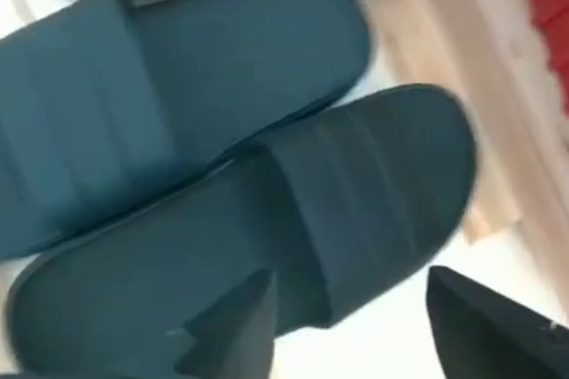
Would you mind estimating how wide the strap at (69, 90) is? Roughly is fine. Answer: around 63 mm
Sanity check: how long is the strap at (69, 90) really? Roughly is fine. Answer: around 91 mm
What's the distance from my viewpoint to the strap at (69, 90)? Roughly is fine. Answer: around 189 mm
